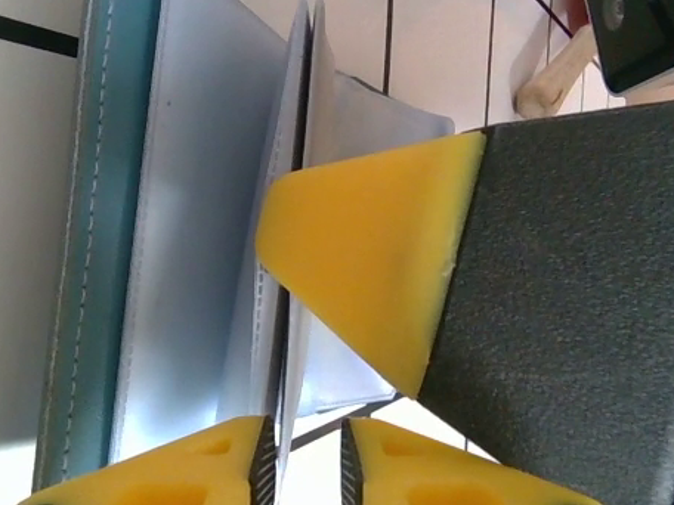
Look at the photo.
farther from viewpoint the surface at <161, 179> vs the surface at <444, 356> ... The surface at <161, 179>.
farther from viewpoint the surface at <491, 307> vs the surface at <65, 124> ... The surface at <65, 124>.
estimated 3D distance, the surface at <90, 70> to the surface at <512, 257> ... 7 cm.
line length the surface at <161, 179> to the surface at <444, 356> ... 6 cm.
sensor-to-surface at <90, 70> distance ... 9 cm.
